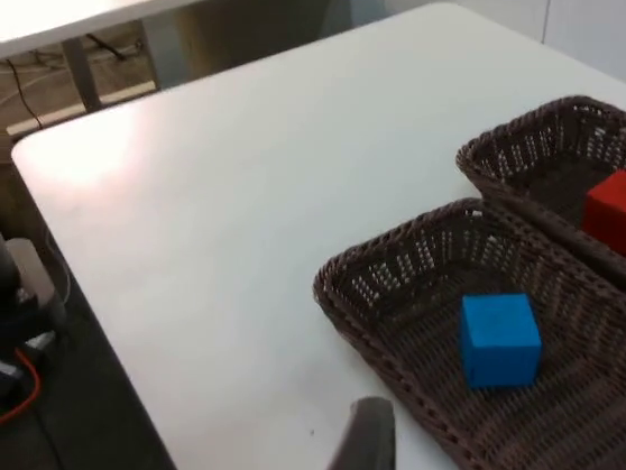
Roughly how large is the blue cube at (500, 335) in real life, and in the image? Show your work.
Real span ~ 6.8 cm
Endpoints: (499, 295), (502, 386)
Apparent span = sqrt((502 - 499)**2 + (386 - 295)**2) = 91 px
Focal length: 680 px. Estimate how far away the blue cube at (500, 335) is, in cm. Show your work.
Depth = focal length * real span / apparent span = 680 * 6.8 / 91 = 50.8 cm
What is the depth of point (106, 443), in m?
1.38
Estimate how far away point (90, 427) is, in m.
1.41
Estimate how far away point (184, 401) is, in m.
0.54
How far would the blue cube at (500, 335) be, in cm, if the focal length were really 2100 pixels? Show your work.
Depth = focal length * real span / apparent span = 2100 * 6.8 / 91 = 156.9 cm
